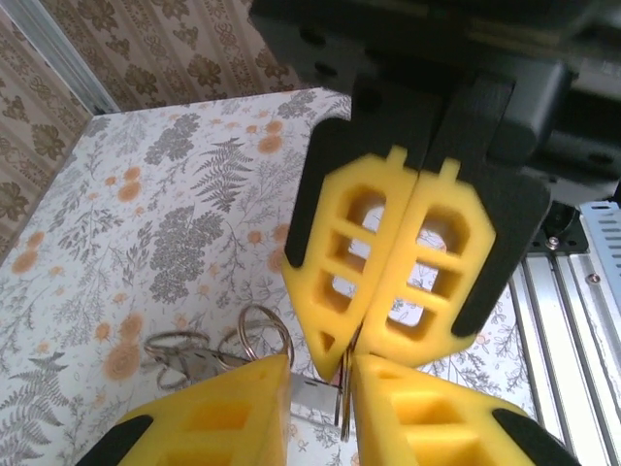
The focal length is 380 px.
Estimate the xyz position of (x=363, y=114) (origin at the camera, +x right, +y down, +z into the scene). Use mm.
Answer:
(11, -27, 84)

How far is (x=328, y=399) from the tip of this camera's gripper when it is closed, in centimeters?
2.5

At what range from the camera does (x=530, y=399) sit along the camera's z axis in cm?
33.6

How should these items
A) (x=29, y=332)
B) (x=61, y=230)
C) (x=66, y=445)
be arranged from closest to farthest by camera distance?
(x=66, y=445), (x=29, y=332), (x=61, y=230)

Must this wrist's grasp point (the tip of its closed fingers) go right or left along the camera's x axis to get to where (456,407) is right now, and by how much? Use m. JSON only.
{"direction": "right", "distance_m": 0.025}

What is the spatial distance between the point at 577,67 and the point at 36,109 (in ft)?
2.778

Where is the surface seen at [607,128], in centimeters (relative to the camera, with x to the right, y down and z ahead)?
(7.1, -2.5, 9.0)

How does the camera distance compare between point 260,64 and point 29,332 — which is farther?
point 260,64

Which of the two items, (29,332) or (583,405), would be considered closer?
(583,405)

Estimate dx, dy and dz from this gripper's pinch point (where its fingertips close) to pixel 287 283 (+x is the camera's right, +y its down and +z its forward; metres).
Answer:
(-0.009, -0.021, 0.006)

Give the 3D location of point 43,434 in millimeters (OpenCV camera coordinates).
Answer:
(-294, 218, 407)

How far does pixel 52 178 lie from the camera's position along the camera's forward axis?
2.246ft

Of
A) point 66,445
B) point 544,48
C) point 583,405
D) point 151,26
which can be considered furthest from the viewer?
point 151,26

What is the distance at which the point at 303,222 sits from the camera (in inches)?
3.65

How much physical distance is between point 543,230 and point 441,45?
0.406 m

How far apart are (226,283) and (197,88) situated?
482mm

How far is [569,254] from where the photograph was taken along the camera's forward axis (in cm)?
40.0

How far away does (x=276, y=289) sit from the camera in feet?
1.478

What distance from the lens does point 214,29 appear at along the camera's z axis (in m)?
0.658

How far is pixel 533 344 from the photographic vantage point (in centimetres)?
36.0

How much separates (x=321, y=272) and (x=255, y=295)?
0.368m

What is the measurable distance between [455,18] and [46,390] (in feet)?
1.789

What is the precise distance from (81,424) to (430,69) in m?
0.490

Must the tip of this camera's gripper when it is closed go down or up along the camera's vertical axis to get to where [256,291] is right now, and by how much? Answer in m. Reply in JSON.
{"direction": "down", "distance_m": 0.035}

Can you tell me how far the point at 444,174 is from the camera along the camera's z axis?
3.10 inches

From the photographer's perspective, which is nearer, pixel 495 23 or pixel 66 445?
pixel 495 23

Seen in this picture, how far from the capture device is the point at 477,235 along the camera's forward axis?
8.0cm
